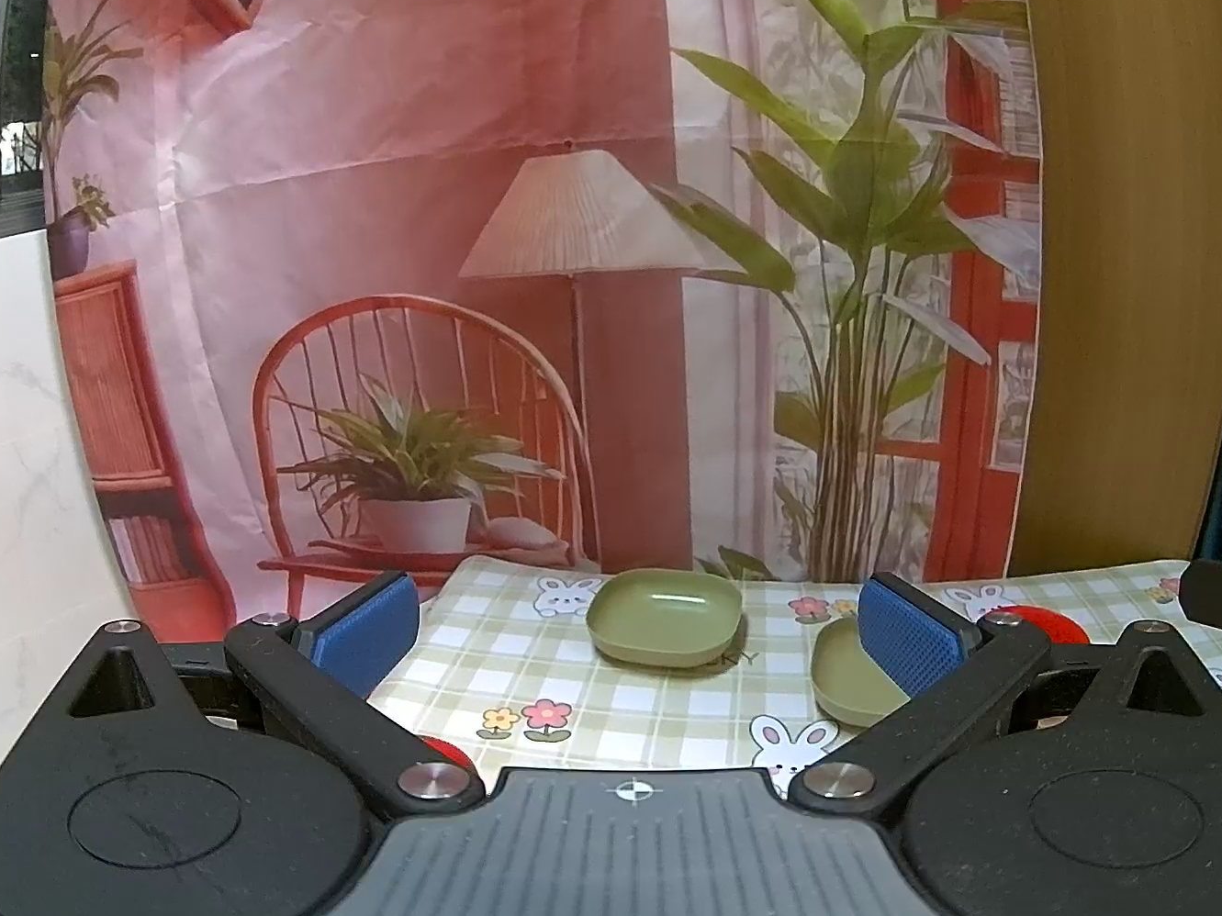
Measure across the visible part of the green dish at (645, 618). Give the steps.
Real size ≈ 14.8 cm
Opposite edges: (587, 609), (738, 626)
Apparent size = √((738 - 587)² + (626 - 609)²) = 152 px
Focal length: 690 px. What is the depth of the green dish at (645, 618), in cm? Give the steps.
Depth = focal length · real size / apparent size = 690 · 14.8 / 152 = 67.2 cm
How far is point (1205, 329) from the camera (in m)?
0.606
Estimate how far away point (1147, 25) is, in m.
0.526
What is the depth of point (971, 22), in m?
0.552
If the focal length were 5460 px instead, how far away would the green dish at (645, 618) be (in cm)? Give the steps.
Depth = focal length · real size / apparent size = 5460 · 14.8 / 152 = 531.6 cm
